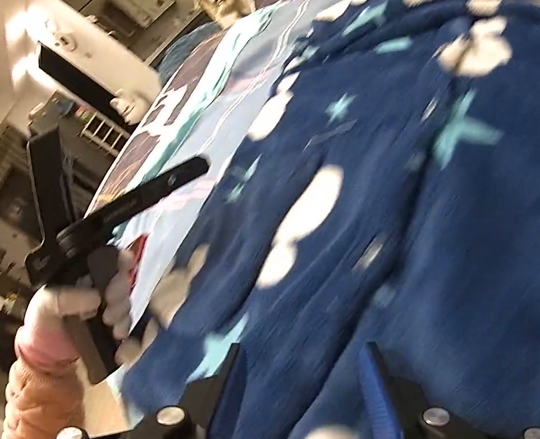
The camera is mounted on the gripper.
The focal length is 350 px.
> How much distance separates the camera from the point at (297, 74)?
34.9 cm.
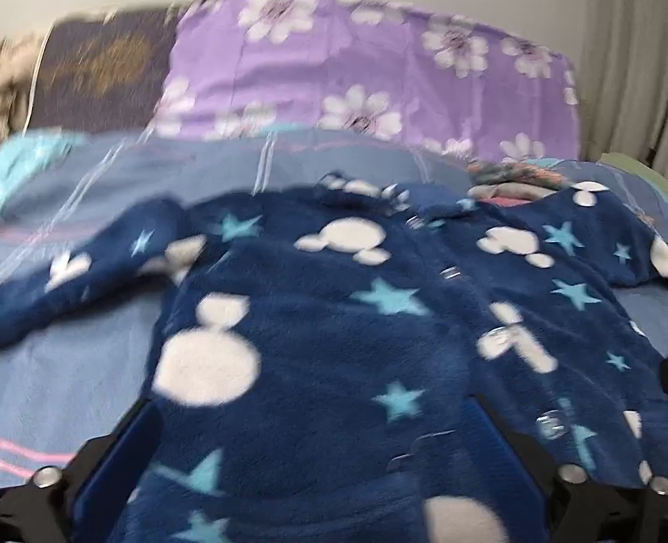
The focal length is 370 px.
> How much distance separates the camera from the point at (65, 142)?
55.5 cm.
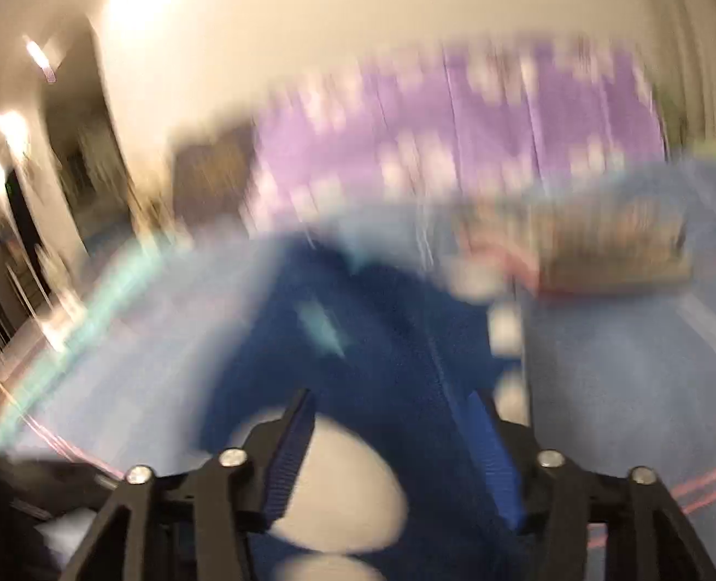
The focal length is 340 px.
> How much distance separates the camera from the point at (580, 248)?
23.7 cm.
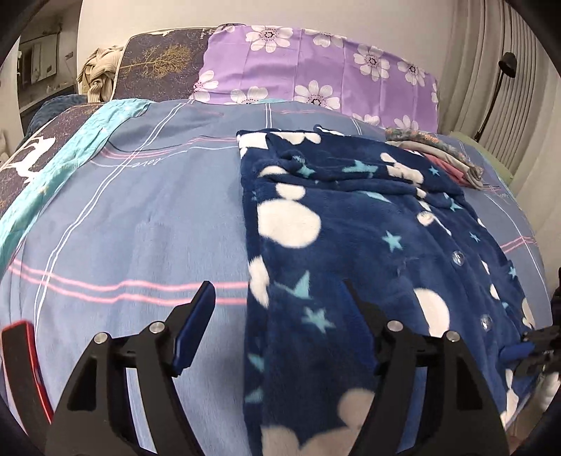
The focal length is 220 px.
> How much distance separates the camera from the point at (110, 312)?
13.5 cm.
